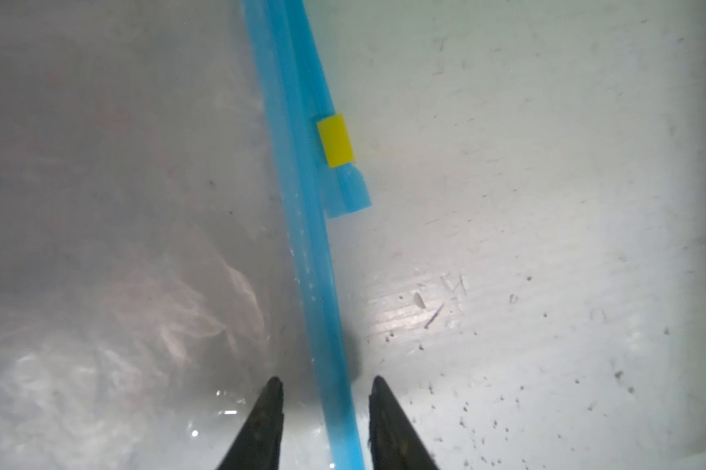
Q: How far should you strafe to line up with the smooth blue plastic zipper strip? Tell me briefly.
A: 0.2 cm left.
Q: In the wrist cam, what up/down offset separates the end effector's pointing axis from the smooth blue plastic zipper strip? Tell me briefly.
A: 5.9 cm up.
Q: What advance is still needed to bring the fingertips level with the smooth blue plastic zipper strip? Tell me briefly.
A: Approximately 2.7 cm.
